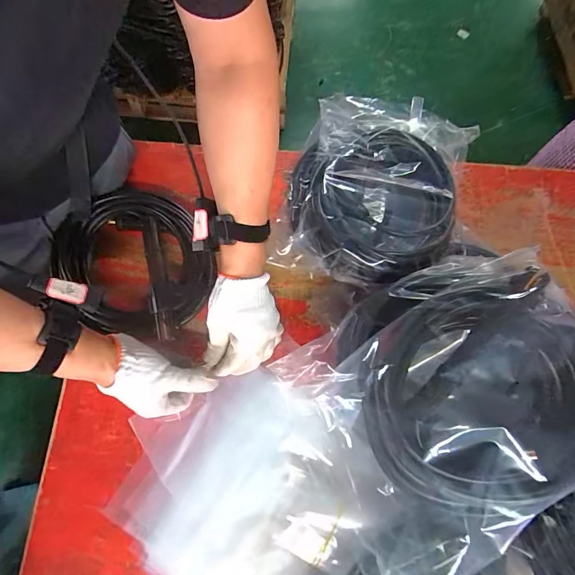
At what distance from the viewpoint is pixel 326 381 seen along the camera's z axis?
43.6 cm

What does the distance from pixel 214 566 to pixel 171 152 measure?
2.111ft

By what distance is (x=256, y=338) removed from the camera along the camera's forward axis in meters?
0.46

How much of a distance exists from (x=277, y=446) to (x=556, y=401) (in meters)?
0.35

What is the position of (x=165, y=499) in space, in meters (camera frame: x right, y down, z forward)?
(-0.159, 0.277, 0.477)

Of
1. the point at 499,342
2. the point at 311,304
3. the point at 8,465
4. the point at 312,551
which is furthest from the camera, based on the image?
the point at 8,465

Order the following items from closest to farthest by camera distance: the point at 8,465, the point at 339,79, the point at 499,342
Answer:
1. the point at 499,342
2. the point at 8,465
3. the point at 339,79

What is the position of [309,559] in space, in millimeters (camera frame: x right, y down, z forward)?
(27, 330, 443)

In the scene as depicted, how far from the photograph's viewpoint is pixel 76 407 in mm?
513

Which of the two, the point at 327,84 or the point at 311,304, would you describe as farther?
the point at 327,84

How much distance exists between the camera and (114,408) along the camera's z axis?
0.52m

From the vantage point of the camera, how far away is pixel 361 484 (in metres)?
0.45

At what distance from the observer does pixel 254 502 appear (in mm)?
492

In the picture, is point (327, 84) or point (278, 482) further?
point (327, 84)

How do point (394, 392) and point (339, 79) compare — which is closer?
point (394, 392)

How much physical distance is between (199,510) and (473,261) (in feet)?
1.59

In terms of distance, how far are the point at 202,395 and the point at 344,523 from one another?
0.772 ft

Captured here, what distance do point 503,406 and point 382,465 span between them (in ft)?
0.49

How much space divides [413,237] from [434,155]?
0.14 meters

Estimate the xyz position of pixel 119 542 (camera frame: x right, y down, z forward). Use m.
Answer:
(-0.216, 0.328, 0.470)

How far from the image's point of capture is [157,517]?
18.63 inches

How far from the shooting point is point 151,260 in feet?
1.74

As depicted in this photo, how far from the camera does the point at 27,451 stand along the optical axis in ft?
4.13
